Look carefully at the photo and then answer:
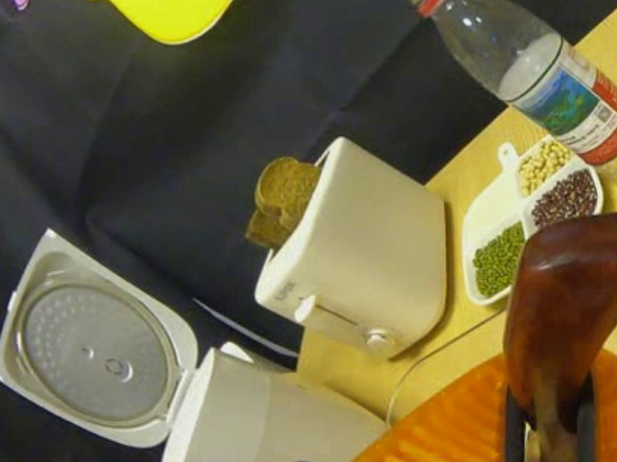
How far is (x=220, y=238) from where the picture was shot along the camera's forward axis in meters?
1.026

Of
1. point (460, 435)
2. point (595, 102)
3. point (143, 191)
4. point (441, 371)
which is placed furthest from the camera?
point (143, 191)

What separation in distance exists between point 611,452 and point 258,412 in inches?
11.27

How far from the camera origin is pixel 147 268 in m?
1.117

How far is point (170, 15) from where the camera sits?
750mm

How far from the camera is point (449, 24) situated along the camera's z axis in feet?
0.898

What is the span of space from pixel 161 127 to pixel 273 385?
0.684 meters

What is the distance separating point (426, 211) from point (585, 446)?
458 millimetres

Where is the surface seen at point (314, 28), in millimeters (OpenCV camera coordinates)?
(-12, -343, 699)

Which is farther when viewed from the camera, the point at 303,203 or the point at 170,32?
the point at 170,32

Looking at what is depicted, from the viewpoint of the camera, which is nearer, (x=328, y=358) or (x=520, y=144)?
(x=520, y=144)

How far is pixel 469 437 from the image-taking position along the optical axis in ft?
0.327

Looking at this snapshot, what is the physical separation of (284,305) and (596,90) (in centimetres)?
35.8

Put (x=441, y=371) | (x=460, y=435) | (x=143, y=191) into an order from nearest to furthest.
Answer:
(x=460, y=435), (x=441, y=371), (x=143, y=191)

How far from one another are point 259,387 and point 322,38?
583 millimetres

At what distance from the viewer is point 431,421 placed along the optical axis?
0.108 m

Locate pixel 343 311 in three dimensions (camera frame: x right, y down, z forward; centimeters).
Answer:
(2.9, 8.5, 45.9)

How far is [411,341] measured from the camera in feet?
1.588

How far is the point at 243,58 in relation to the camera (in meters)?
0.770

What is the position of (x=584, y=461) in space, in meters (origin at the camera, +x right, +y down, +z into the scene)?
(0.048, 0.057, 0.079)

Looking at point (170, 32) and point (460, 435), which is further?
point (170, 32)

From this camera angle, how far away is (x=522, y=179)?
0.435m

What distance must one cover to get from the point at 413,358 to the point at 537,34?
37.9 cm
